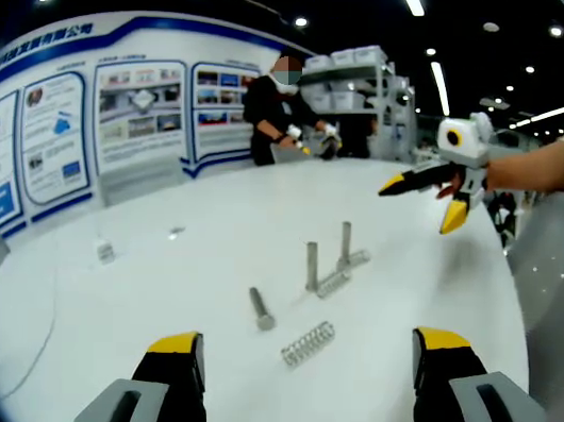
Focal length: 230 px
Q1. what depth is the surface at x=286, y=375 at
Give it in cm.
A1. 14.3 centimeters

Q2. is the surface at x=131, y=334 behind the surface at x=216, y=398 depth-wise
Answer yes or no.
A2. yes

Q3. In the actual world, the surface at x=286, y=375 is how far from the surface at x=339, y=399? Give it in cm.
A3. 4.6 centimeters

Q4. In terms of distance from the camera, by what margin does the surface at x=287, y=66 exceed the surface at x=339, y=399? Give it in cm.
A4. 125.2 centimeters

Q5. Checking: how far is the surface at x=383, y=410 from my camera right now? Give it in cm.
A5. 9.9 centimeters

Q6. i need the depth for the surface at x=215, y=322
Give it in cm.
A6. 20.4 centimeters

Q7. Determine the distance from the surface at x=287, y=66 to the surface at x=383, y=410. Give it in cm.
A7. 172.5 centimeters

